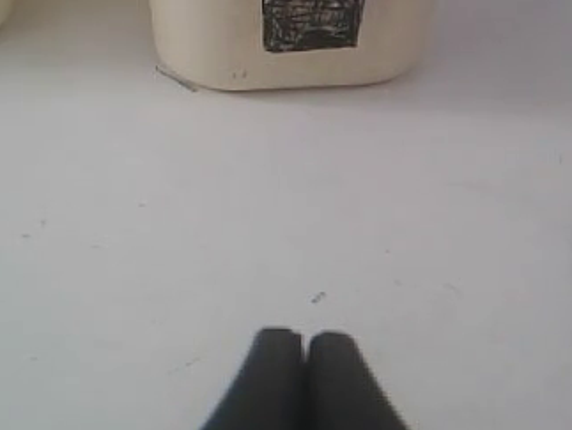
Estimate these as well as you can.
Prompt: please estimate depth for the spot at pixel [533, 358]
A rough figure will do. Answer in a sentence.
Response: From the lens, the spot at pixel [533, 358] is about 349 mm away.

Prompt: Given the spot at pixel [45, 218] and the spot at pixel [78, 105], return the one closer to the camera. Answer in a sentence.
Response: Comparing the spot at pixel [45, 218] and the spot at pixel [78, 105], the smaller distance from the camera belongs to the spot at pixel [45, 218].

Prompt: How far off is the spot at pixel [333, 73] from the spot at pixel [45, 218]? A rough figure will do. Answer in a sentence.
Response: The Euclidean distance from the spot at pixel [45, 218] to the spot at pixel [333, 73] measures 180 mm.

